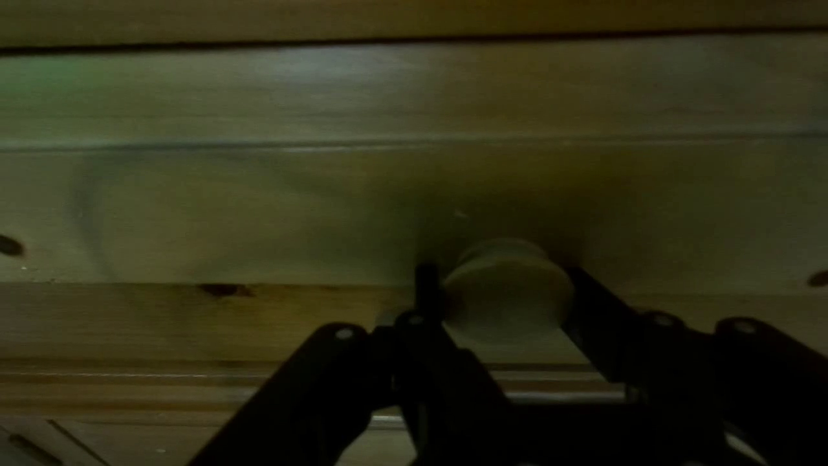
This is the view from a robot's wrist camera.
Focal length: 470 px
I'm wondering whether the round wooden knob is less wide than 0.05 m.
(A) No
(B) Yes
(B)

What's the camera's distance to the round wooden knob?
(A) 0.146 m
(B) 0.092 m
(A)

